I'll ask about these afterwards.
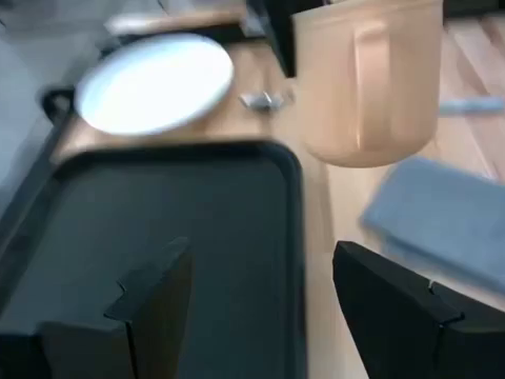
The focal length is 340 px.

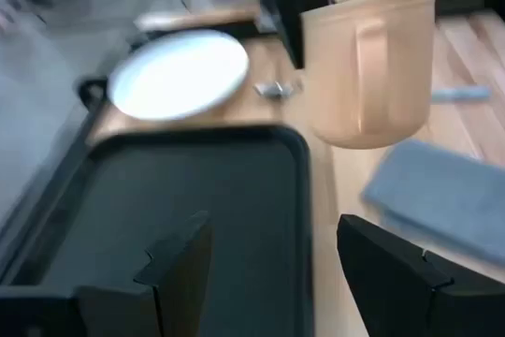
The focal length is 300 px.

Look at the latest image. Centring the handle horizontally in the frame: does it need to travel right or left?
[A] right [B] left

B

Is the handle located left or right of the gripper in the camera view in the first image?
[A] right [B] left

A

